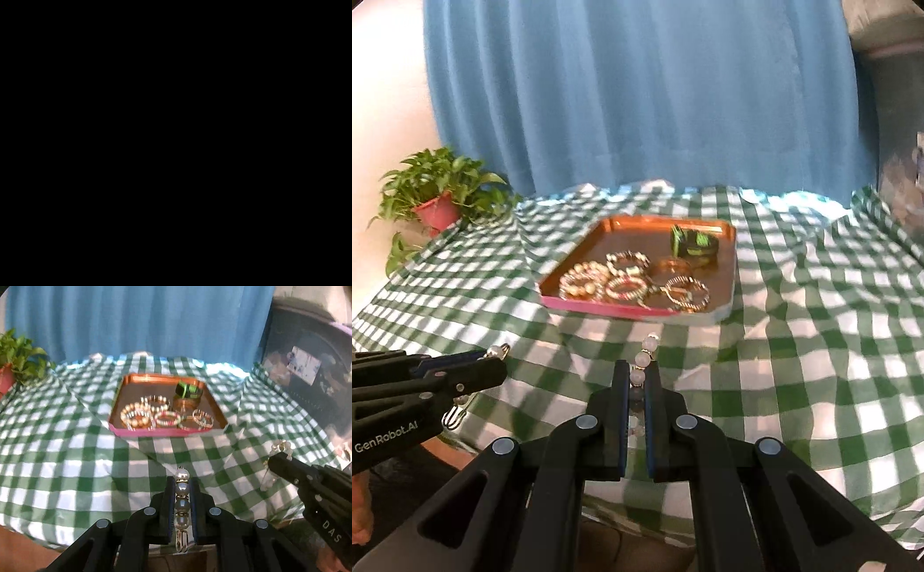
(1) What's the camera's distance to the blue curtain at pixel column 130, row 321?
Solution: 0.492 m
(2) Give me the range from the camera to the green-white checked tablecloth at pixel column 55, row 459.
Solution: 0.213 m
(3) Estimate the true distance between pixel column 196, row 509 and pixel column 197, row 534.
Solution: 0.017 m
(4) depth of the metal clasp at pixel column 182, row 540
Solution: 0.096 m
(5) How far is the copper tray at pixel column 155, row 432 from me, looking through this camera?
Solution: 0.282 m
